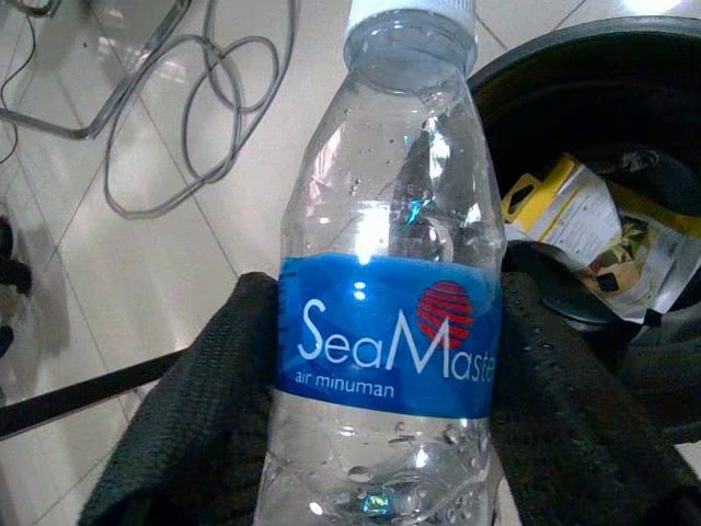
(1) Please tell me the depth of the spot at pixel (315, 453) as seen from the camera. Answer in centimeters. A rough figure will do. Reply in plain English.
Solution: The estimated depth of the spot at pixel (315, 453) from the camera is 7 centimeters.
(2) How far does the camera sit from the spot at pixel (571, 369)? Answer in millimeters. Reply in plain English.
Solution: Seen from the camera, the spot at pixel (571, 369) lies at a depth of 63 millimeters.
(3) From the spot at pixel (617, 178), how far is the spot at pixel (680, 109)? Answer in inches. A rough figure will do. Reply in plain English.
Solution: The segment joining the spot at pixel (617, 178) and the spot at pixel (680, 109) has a length of 5 inches.
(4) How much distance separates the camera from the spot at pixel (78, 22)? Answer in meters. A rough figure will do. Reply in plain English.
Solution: The spot at pixel (78, 22) sits 1.01 meters from the camera.
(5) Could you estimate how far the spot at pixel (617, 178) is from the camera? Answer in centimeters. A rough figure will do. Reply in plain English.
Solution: Seen from the camera, the spot at pixel (617, 178) lies at a depth of 40 centimeters.
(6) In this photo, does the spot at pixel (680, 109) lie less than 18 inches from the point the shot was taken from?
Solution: yes
